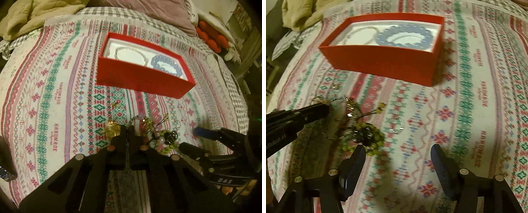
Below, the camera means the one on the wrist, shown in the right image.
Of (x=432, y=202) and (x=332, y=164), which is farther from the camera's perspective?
(x=332, y=164)

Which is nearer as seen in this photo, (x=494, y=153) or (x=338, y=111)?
(x=494, y=153)

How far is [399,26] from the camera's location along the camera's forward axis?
16.7 centimetres

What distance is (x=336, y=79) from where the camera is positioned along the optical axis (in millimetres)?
201

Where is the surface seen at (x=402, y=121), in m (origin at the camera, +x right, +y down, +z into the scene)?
(0.007, 0.017, 0.148)

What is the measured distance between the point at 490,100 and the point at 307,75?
0.343m

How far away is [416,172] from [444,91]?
0.100 m

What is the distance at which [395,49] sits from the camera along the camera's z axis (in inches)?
4.91

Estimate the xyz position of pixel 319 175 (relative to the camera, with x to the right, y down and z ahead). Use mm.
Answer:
(-108, 93, 135)

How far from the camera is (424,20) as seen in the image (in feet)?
0.530

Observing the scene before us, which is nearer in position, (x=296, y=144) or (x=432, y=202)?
(x=432, y=202)

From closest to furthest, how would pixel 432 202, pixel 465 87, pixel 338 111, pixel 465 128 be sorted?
pixel 432 202 < pixel 465 128 < pixel 465 87 < pixel 338 111

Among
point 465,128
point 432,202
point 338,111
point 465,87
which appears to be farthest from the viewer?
point 338,111

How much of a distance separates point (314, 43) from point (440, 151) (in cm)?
47.6

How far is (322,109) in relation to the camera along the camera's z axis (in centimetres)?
15.4

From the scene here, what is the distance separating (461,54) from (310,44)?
0.476 metres

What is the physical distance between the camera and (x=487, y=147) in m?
0.111

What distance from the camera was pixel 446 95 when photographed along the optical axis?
149 mm

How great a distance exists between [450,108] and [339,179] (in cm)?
13.2

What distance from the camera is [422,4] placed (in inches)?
9.99

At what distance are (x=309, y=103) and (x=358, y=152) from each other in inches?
6.80

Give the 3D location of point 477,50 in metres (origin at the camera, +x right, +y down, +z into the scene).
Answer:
(0.134, -0.097, 0.171)

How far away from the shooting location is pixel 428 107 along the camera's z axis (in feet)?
0.487
